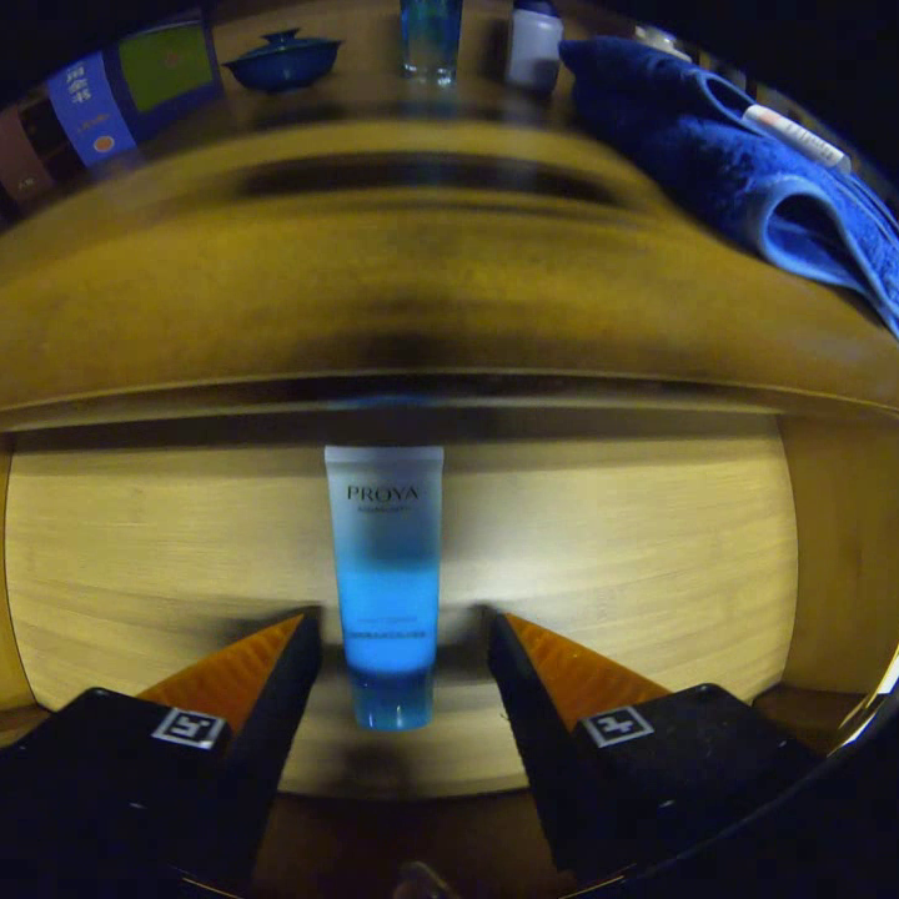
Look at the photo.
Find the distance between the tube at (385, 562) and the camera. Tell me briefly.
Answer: In this image, the depth of the tube at (385, 562) is roughly 13.1 centimeters.
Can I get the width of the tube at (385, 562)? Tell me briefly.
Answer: The tube at (385, 562) measures 3.5 centimeters across.
